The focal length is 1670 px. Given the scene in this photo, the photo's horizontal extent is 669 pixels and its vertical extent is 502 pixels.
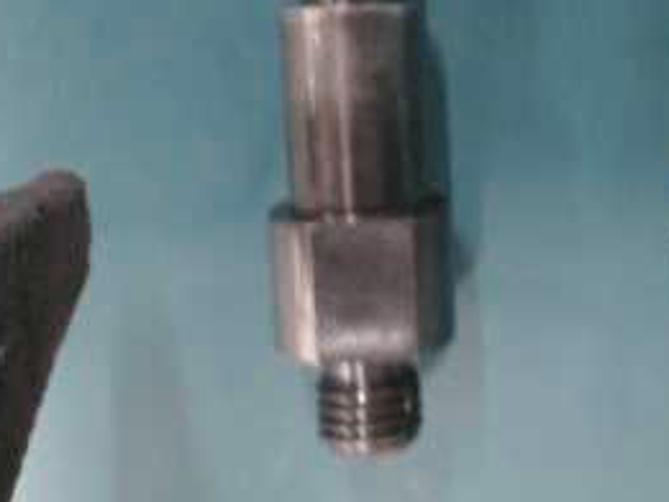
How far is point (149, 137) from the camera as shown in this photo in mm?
182

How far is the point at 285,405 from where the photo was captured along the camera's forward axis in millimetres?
191

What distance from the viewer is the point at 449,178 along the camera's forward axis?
183mm

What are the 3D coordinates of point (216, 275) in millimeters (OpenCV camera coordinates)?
(-13, 3, 187)

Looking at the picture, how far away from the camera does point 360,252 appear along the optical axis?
0.556 ft

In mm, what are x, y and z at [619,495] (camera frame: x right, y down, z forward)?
(33, 29, 195)

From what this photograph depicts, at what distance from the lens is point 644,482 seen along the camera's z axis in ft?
0.640

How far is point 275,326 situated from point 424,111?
2.8cm

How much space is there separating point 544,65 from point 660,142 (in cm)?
1.6

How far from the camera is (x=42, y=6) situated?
6.99 inches

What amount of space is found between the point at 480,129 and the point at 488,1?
14mm

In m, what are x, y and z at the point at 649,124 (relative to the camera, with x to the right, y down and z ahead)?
(0.035, -0.014, 0.182)

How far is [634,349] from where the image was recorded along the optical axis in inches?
7.48

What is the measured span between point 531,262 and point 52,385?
0.183ft

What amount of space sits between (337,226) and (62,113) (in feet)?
0.113

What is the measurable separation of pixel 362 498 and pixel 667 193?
0.163ft

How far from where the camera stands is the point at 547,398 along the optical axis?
0.192 metres

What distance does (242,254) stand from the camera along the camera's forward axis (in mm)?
186
